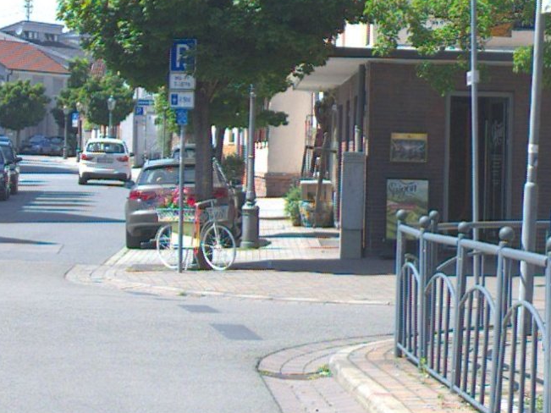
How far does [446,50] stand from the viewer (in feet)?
119

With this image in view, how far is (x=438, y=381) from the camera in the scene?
18124mm

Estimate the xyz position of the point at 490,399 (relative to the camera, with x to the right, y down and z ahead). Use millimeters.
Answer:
(1227, 1094, 16567)

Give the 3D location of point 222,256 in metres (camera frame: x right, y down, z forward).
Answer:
(-0.71, 0.67, 38.80)

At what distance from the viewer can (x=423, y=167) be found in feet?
133

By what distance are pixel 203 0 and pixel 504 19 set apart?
497 centimetres

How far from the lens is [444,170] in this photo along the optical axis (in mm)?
40382

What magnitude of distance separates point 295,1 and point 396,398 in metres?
20.6

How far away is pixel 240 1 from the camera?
37.4 metres

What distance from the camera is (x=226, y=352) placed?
2186cm

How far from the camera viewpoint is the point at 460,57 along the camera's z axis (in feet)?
131

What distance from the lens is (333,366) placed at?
21493mm

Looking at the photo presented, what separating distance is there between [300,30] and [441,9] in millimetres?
2528

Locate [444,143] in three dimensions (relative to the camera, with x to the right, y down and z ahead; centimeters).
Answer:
(235, -88, 4039)

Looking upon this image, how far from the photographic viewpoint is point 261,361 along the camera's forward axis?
2114cm
